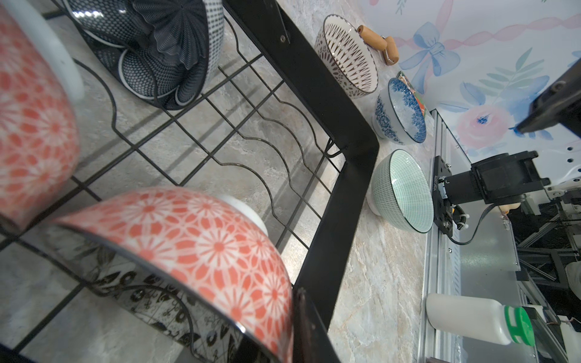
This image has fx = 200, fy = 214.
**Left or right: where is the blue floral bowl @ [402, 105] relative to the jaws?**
Right.

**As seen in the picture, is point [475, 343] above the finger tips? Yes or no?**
No.

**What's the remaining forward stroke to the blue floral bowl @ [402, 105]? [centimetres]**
36.1 cm.

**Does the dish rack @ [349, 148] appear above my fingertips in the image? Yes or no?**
Yes.

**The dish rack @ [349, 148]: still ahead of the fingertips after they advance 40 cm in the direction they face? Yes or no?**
No.

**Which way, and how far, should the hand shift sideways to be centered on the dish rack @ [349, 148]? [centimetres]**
Right by 8.3 cm.

